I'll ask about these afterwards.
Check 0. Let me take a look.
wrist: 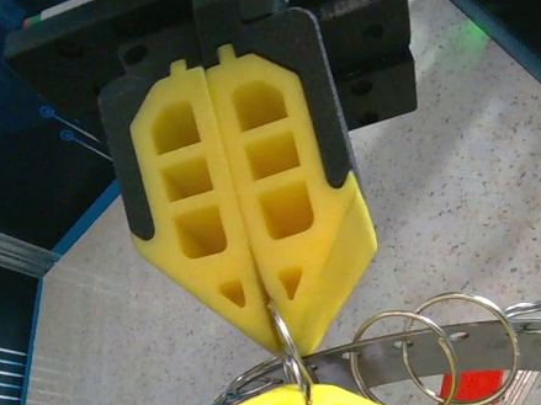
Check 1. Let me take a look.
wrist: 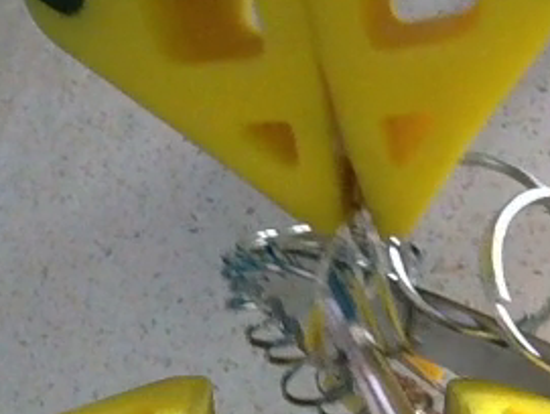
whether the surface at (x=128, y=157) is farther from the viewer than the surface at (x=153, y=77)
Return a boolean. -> true
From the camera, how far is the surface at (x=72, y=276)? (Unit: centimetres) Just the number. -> 39.9
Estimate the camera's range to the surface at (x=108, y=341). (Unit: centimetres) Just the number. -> 35.8
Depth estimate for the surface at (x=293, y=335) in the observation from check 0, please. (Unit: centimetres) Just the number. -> 9.8
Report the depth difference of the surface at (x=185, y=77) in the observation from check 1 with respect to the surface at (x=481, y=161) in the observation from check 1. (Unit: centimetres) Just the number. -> -21.1
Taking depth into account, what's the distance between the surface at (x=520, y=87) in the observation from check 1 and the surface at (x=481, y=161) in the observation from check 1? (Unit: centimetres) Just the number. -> 3.8
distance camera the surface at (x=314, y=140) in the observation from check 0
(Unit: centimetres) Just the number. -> 10.0
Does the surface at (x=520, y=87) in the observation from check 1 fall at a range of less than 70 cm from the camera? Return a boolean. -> true
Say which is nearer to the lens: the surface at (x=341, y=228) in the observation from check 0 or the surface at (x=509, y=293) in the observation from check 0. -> surface at (x=341, y=228) in the observation from check 0
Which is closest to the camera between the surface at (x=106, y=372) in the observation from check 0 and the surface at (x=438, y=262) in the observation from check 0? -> surface at (x=438, y=262) in the observation from check 0
